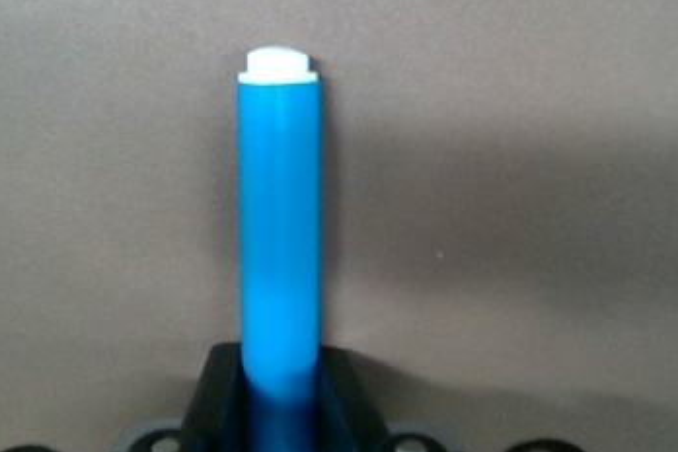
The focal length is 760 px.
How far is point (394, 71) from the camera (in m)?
0.149
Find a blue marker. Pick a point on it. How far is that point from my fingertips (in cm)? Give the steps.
Where the fingertips would meet: at (292, 394), depth ≈ 16.4 cm
Blue marker: at (279, 86), depth ≈ 13.6 cm
Forward = object depth − fingertip depth = 13.6 − 16.4 = -2.8 cm
Right of the fingertips ≈ 0.0 cm
Down from the fingertips ≈ -6.6 cm
Straight-line distance = √(forward² + right² + down²) = √((-2.8)² + 0.0² + (-6.6)²) = 7.2 cm
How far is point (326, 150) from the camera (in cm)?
15.2
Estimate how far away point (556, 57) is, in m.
0.146
